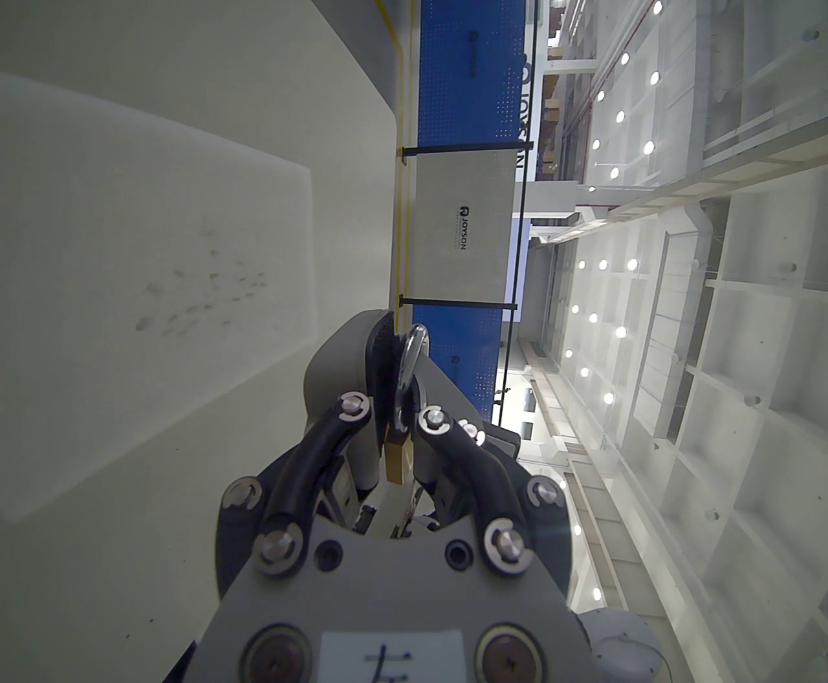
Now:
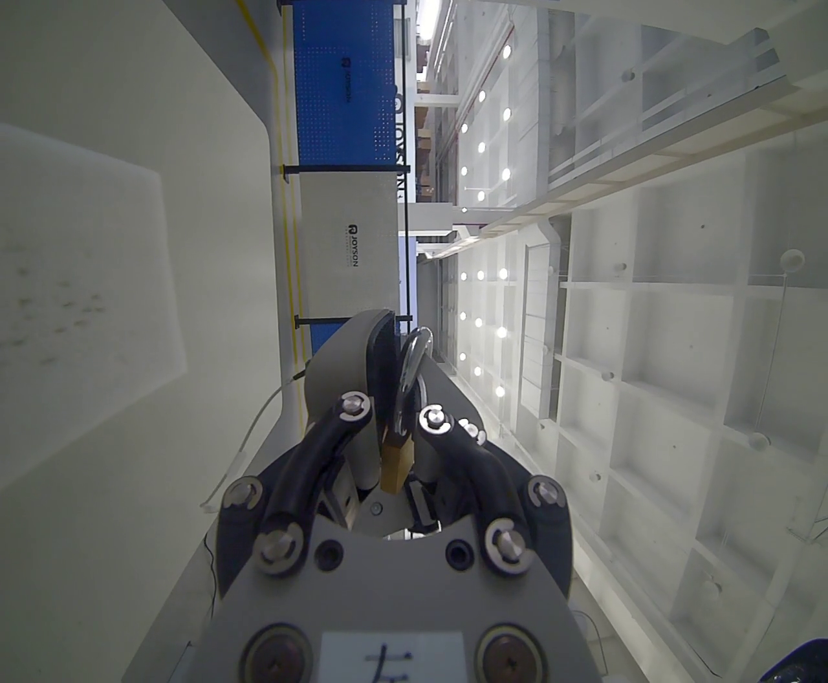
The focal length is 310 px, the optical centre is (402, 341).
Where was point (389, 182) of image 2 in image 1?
[507, 161]
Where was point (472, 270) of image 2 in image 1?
[593, 258]
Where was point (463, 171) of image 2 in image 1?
[595, 144]
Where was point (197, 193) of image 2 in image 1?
[336, 183]
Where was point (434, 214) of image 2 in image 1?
[555, 194]
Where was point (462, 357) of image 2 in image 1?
[568, 354]
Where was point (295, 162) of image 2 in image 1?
[414, 143]
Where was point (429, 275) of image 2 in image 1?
[541, 262]
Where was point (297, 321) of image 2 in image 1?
[402, 300]
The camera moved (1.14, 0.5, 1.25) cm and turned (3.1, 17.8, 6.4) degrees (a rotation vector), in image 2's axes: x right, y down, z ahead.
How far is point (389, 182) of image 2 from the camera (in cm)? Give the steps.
Same point in image 1: (507, 161)
Lens distortion: small
Without the rotation = (507, 161) rotated by (-3.1, -17.8, -6.4) degrees = (388, 185)
Disparity in y = 185 − 182 = 3 px, too small to triangulate
Depth by eye ≈ 271.2 cm
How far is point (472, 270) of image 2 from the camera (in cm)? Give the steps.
Same point in image 1: (593, 258)
Lens distortion: small
Without the rotation = (593, 258) rotated by (-3.1, -17.8, -6.4) degrees = (469, 272)
Disparity in x = 469 − 472 = -3 px, too small to triangulate
Depth by eye ≈ 734.9 cm
